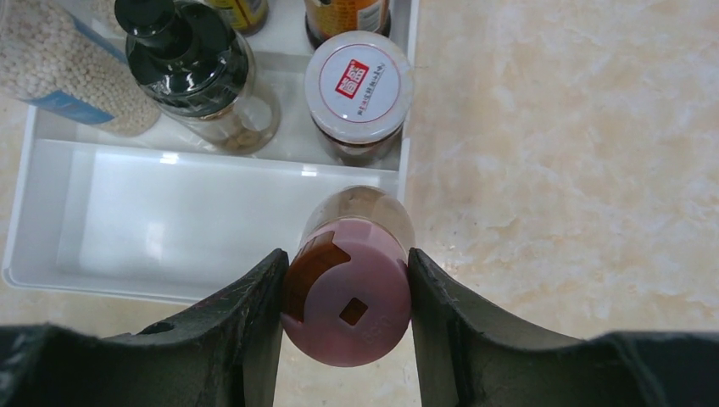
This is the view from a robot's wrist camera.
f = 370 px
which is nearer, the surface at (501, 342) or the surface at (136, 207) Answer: I'd say the surface at (501, 342).
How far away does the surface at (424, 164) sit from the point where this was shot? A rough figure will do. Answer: That's 12 inches.
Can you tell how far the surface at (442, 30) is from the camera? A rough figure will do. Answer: Depth: 12 inches.
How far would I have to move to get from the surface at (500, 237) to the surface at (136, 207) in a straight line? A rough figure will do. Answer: approx 12 inches
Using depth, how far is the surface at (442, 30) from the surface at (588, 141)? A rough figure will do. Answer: My estimate is 6 inches.
